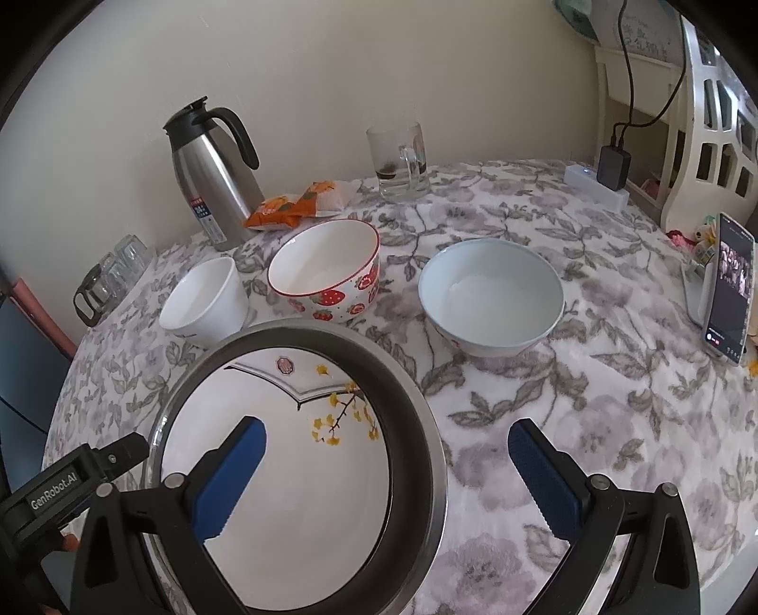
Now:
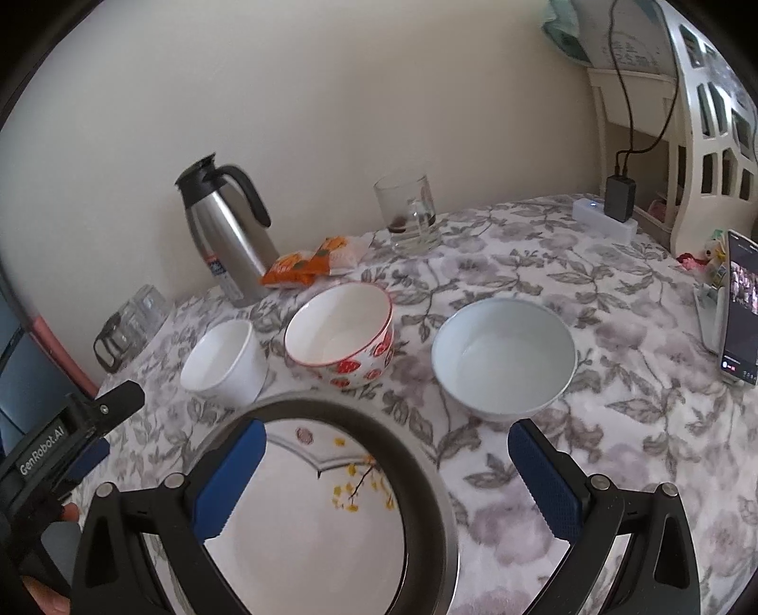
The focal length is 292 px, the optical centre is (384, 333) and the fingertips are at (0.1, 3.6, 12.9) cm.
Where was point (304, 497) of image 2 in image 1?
[281, 432]
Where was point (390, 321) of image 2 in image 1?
[377, 256]
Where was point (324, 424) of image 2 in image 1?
[306, 352]
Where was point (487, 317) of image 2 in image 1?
[476, 256]
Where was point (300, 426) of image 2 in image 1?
[281, 355]
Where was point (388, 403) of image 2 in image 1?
[371, 339]
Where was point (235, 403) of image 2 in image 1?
[214, 341]
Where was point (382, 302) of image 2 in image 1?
[369, 235]
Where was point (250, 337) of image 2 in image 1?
[232, 274]
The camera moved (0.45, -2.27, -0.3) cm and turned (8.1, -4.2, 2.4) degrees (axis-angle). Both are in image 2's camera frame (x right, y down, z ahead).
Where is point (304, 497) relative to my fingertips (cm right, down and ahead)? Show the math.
Same point in image 1: (281, 432)
Lens distortion: too large to triangulate
Depth by eye ≈ 18.7 cm
Right of the camera ≈ -6.0 cm
Down from the camera ≈ 12.3 cm
From the fingertips = (right, down, depth) - fingertips = (-6.0, 12.3, 18.7) - (0.1, 3.6, 12.9) = (-6.1, 8.7, 5.8) cm
Between the fingers? no
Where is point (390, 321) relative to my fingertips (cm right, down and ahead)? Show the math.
Same point in image 1: (377, 256)
Lens distortion: too large to triangulate
Depth by eye ≈ 26.0 cm
Right of the camera = (x - centre x) · depth / focal length = (390 - 384) · 26.0 / 292 = 0.5 cm
Down from the camera = (y - centre y) · depth / focal length = (321 - 333) · 26.0 / 292 = -1.1 cm
From the fingertips = (right, down, depth) - fingertips = (0.5, -1.1, 26.0) - (0.1, 3.6, 12.9) = (0.4, -4.7, 13.1) cm
Between the fingers? no
